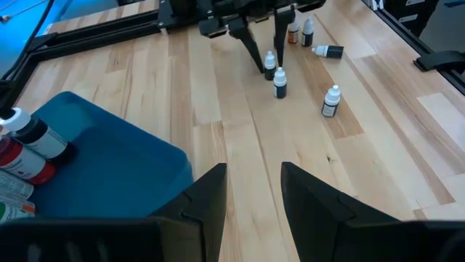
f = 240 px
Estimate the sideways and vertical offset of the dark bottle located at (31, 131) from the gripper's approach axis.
10.3 inches to the left / 1.6 inches down
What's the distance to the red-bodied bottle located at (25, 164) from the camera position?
about 11.6 inches
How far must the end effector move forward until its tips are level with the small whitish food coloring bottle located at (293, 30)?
about 13.8 inches
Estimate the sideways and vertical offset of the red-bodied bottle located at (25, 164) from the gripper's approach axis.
10.8 inches to the left / 3.2 inches down
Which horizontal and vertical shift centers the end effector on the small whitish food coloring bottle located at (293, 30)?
3.6 inches to the right / 3.3 inches up
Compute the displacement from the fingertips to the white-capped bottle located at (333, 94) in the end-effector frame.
4.4 inches to the right / 0.0 inches up / 7.6 inches forward
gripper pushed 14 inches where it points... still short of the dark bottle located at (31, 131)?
no
